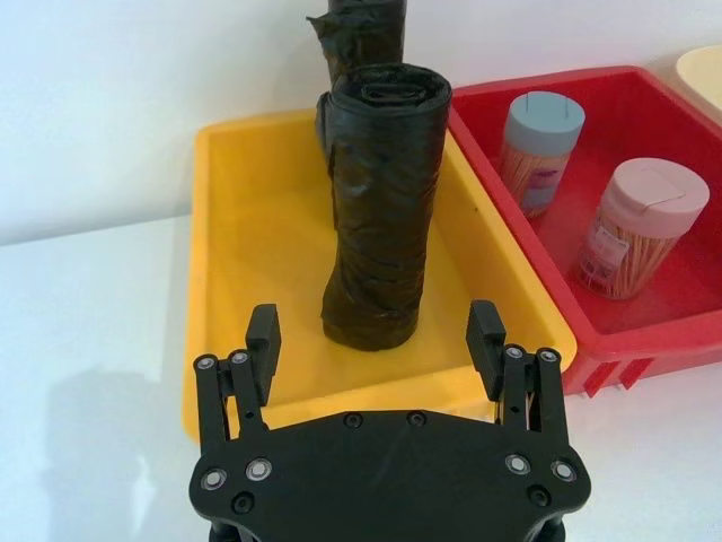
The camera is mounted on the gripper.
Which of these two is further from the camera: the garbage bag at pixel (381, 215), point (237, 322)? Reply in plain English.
That's point (237, 322).
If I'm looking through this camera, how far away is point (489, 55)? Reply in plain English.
Looks like 340mm.
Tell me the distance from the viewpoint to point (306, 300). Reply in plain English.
Estimated at 308mm.
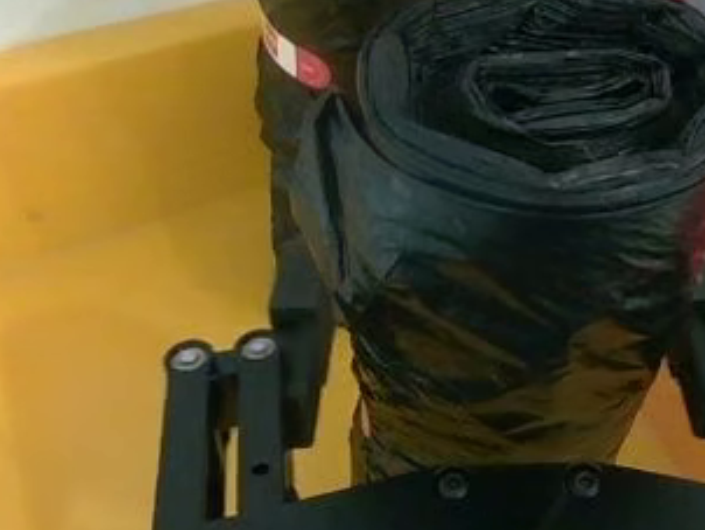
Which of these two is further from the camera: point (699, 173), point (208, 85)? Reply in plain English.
That's point (208, 85).
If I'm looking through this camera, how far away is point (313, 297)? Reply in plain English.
Looks like 159mm.
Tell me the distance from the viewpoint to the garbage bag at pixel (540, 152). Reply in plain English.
Estimated at 107mm.
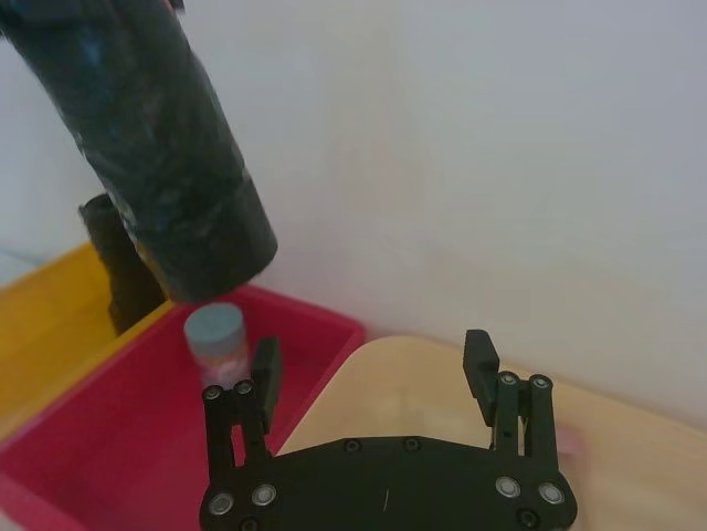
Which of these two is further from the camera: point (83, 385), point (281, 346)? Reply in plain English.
That's point (281, 346).
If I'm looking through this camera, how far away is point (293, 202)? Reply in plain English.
Looks like 376mm.
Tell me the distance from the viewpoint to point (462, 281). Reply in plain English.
Estimated at 338mm.
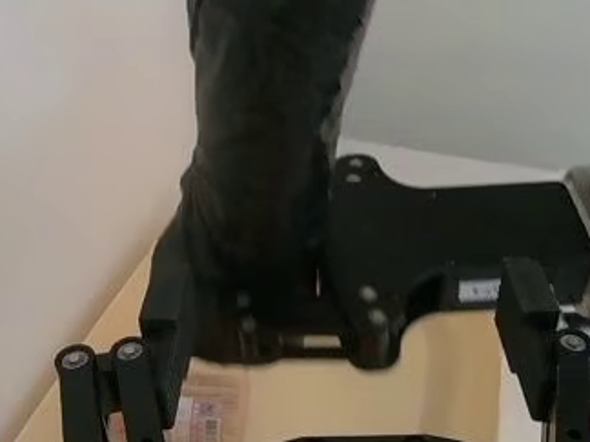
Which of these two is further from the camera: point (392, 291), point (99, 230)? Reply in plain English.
That's point (99, 230).
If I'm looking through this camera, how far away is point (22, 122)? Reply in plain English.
Looks like 374mm.
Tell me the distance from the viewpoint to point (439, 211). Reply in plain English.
Estimated at 246mm.
